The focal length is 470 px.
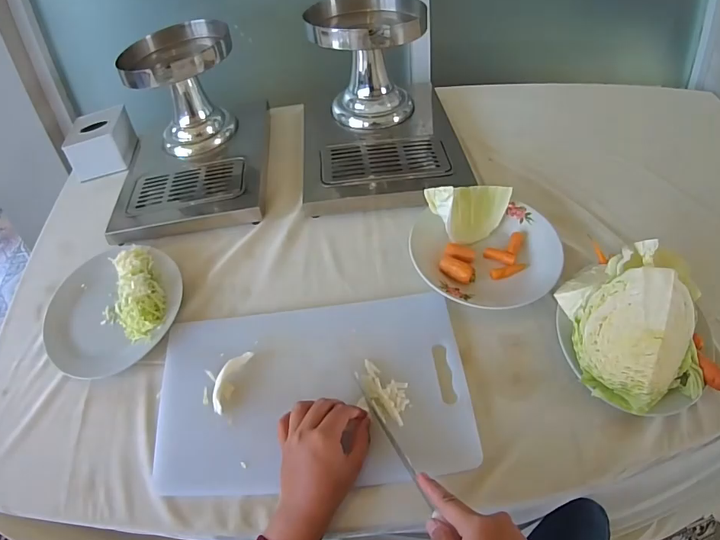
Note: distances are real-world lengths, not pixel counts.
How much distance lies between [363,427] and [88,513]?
0.337 meters

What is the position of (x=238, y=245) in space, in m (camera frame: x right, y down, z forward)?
(-0.177, -0.036, 0.666)

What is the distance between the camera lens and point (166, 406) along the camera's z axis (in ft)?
1.626

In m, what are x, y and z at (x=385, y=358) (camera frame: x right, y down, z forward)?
(0.029, 0.100, 0.523)

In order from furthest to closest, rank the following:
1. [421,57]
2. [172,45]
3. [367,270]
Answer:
[421,57] > [172,45] > [367,270]

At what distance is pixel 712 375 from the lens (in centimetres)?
42.4

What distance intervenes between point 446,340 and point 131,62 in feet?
2.241

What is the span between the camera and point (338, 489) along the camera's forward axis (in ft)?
1.344

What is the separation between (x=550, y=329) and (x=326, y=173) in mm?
396

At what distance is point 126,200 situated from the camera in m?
0.713

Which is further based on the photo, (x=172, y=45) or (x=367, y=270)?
(x=172, y=45)

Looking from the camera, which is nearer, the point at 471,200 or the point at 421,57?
the point at 471,200

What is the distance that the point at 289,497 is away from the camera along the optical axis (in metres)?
0.401

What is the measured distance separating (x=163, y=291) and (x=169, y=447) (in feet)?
0.721

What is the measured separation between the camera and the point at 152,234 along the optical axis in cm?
68.0

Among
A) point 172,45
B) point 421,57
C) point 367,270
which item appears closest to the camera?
point 367,270

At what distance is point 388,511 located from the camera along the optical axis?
17.16 inches

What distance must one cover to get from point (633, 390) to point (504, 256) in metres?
0.249

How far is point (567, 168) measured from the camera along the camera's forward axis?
0.730m

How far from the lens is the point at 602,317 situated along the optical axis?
459mm

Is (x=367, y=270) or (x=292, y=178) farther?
(x=292, y=178)

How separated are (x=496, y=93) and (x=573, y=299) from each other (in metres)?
0.504

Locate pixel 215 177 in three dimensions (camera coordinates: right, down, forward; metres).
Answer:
(-0.235, -0.151, 0.729)
